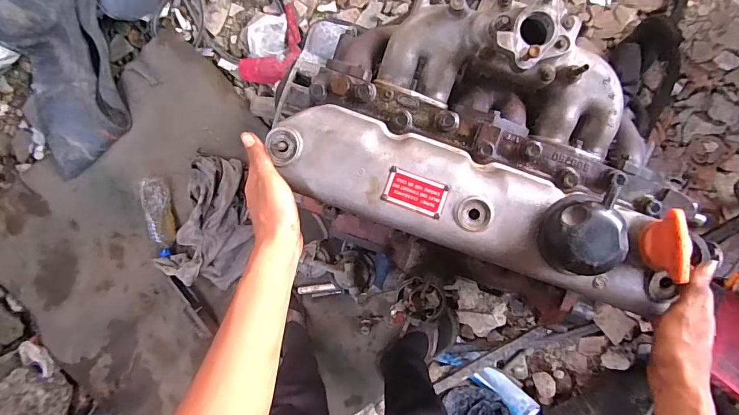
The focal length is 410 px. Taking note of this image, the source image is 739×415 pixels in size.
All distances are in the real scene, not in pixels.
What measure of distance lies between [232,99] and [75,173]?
50.1 cm

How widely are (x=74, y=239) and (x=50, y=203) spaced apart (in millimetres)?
125

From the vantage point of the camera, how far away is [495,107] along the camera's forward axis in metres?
0.553

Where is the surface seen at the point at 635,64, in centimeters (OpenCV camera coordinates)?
(58.5, -31.6, 88.9)

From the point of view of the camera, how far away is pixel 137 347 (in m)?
1.269

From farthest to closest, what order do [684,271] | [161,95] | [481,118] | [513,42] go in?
[161,95] > [481,118] > [513,42] > [684,271]

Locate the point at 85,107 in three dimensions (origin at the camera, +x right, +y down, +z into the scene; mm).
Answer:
(-792, -282, 1183)

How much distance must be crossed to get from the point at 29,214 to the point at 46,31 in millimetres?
549

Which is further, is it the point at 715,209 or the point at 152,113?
the point at 152,113

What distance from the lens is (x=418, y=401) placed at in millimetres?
800

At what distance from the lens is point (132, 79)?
118.5 centimetres

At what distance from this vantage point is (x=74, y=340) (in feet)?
4.211

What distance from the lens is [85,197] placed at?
123.2 cm

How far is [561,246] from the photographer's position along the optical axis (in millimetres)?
406

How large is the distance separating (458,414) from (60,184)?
4.251 ft

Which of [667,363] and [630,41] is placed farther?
[630,41]

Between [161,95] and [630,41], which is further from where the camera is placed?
[161,95]

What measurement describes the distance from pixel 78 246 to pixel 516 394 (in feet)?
4.343

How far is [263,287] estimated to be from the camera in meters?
0.400

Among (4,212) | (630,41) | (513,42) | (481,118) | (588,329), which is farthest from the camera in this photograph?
(4,212)

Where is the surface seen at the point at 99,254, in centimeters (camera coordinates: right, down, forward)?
(-80.7, 13.9, 127.3)

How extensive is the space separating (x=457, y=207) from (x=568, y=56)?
24.5 centimetres

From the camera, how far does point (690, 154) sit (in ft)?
3.187
